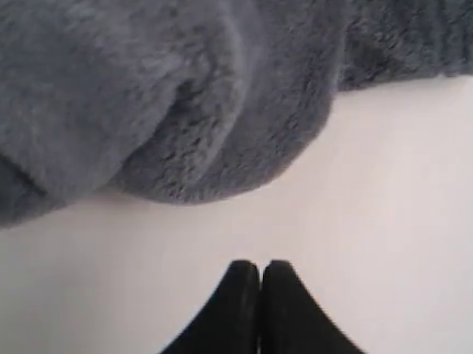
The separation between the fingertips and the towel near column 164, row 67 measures six centimetres.
